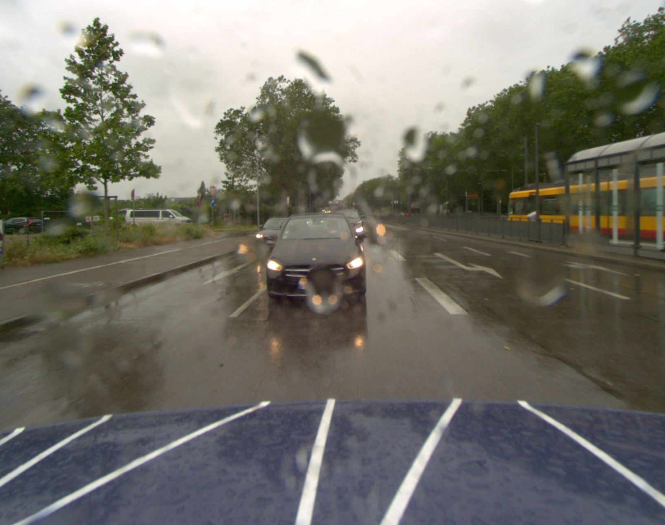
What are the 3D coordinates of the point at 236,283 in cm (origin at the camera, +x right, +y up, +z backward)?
(-233, -49, -917)

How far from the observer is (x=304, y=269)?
5994 millimetres

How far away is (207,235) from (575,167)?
18094 millimetres

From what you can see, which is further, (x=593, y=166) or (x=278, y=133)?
(x=278, y=133)

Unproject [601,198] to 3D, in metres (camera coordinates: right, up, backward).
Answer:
(7.92, 1.90, -10.84)

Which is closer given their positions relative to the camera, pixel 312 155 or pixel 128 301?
pixel 128 301

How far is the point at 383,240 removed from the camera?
20.0 m

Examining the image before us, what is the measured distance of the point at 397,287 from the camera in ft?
26.8

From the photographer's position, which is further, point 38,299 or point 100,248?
point 100,248

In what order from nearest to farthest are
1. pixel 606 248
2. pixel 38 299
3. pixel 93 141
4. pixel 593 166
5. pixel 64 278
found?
pixel 38 299
pixel 64 278
pixel 593 166
pixel 606 248
pixel 93 141

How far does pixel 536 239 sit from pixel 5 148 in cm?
5493

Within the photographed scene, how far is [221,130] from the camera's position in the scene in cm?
4600

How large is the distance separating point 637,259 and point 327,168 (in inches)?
1707

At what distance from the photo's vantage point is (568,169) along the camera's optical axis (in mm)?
12025

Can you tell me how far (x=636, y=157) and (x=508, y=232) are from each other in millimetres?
7127

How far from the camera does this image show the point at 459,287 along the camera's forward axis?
8.08 m

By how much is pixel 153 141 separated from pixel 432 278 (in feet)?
40.5

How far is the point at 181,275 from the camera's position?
10.5 metres

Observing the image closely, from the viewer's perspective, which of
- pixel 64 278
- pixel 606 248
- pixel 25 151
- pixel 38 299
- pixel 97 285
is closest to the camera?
pixel 38 299

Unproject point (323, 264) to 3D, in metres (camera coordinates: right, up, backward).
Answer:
(-0.16, -0.02, -6.52)

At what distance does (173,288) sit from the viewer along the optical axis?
29.1 feet

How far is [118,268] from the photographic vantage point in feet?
35.8

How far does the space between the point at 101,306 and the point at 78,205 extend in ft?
160
